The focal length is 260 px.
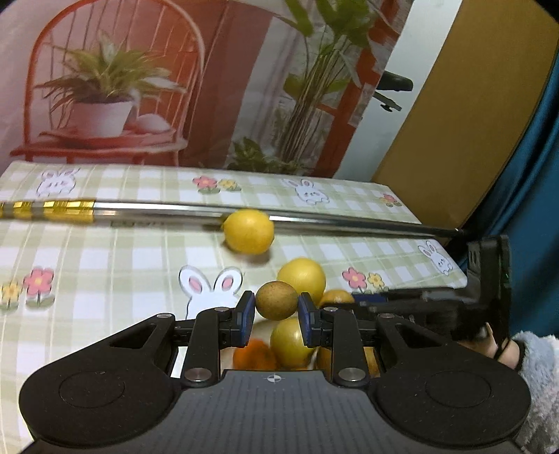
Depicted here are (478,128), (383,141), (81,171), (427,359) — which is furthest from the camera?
(383,141)

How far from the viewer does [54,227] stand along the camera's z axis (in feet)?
0.794

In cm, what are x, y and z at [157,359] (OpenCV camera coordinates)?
(-3.7, 3.9, 6.9)

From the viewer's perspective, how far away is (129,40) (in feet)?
1.107

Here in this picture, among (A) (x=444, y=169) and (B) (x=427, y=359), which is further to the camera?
(A) (x=444, y=169)

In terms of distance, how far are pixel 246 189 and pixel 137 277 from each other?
24.4cm

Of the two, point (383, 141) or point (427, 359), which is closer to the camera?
point (427, 359)

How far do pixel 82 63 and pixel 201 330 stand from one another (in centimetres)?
56.1

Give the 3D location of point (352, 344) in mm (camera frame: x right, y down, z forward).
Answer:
(25, 35, 75)

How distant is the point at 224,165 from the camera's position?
0.668 m

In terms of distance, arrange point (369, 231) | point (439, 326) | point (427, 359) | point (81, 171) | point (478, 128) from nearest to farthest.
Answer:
point (427, 359)
point (439, 326)
point (81, 171)
point (369, 231)
point (478, 128)

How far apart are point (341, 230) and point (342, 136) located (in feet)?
1.409

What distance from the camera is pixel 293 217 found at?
1.225ft

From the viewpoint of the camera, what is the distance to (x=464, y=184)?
1.845 feet

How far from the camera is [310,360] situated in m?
0.219

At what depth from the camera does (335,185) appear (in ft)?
1.869

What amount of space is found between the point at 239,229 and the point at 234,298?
78 mm

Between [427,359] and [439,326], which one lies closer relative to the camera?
[427,359]

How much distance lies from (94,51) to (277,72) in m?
0.413

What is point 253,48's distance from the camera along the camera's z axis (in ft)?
1.515

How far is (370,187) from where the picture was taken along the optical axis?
0.638 meters

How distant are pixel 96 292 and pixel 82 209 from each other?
0.365ft

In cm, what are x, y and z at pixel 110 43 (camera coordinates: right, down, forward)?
(-31.7, -37.0, 32.0)
